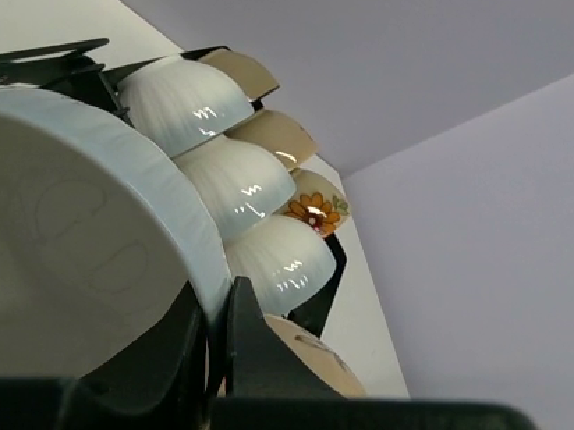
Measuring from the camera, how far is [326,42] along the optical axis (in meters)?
0.713

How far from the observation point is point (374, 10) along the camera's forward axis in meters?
0.682

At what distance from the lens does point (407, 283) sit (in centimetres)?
101.7

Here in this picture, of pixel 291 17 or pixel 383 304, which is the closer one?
pixel 291 17

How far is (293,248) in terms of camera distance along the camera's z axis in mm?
417

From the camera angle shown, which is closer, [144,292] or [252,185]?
[144,292]

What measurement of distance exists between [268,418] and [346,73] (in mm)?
786

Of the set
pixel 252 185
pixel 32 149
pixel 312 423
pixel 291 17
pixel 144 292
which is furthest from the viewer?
pixel 291 17

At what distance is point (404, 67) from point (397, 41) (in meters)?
0.066

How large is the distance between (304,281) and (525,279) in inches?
25.55

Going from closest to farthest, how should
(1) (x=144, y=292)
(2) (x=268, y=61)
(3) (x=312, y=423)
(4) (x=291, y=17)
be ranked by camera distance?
(3) (x=312, y=423) < (1) (x=144, y=292) < (4) (x=291, y=17) < (2) (x=268, y=61)

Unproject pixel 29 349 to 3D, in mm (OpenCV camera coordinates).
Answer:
(-80, 42, 164)

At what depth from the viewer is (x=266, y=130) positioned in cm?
51.7

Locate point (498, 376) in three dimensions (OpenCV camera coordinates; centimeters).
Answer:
(34.5, 26.6, 91.7)

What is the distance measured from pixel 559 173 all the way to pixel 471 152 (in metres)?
0.147

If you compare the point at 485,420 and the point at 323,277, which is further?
the point at 323,277

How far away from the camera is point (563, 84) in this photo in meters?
0.973

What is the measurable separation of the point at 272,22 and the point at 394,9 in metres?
0.157

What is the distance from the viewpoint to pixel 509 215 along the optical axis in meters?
0.966

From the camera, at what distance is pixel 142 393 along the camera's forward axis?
7.0 centimetres

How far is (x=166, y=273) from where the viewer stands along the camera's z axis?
144 millimetres

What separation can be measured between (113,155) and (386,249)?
0.960 m

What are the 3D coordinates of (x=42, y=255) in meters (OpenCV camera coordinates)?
(-0.074, 0.012, 0.158)
